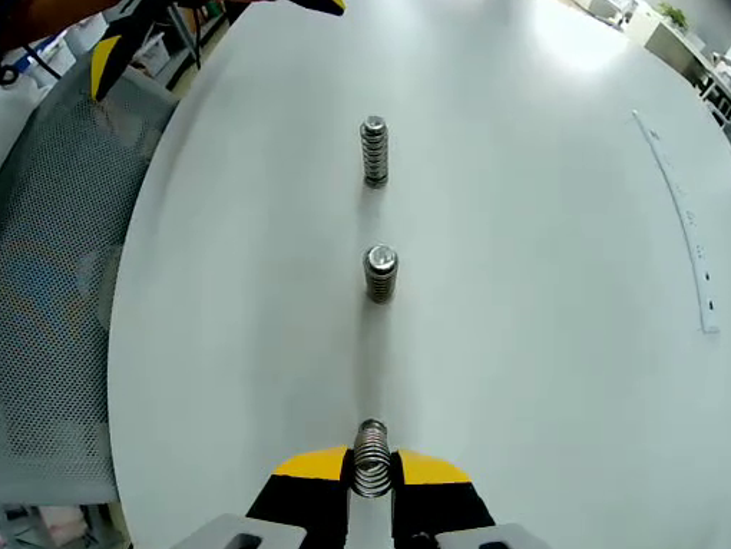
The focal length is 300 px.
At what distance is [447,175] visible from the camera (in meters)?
0.210

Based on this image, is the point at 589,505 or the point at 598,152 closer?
the point at 589,505

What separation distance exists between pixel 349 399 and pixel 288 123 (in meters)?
0.221

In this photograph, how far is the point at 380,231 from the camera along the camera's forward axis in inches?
7.80

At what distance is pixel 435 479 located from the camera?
77 millimetres

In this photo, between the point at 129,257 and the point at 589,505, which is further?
the point at 129,257

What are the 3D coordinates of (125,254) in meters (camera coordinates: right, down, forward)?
(-0.210, -0.024, 0.206)

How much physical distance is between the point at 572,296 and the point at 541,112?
186 millimetres

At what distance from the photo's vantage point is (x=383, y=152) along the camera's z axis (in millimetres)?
176

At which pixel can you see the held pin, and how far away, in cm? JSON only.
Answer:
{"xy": [370, 455], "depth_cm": 9.7}

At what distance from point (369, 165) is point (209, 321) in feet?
0.484

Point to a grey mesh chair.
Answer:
[50,298]

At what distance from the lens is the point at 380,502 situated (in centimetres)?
14.7

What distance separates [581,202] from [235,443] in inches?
12.43

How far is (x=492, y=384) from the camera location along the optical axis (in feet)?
0.544

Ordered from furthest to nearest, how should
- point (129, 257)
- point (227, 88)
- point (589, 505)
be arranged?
point (227, 88) → point (129, 257) → point (589, 505)

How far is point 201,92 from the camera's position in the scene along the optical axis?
0.865 feet

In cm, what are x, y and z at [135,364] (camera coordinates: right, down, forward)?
(-17.8, 6.4, 17.8)

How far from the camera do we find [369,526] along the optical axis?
0.464ft
